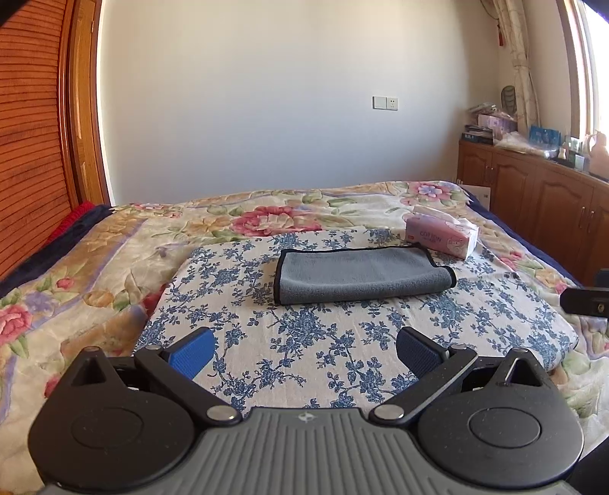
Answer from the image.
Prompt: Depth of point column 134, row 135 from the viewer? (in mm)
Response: 1504 mm.

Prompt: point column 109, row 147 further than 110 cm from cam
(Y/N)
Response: Y.

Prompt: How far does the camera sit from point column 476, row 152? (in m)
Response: 1.539 m.

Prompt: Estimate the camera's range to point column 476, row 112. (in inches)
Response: 59.5 in.

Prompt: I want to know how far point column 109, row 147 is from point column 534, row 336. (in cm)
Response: 229.8 cm.

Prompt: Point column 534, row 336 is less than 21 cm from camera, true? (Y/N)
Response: N.

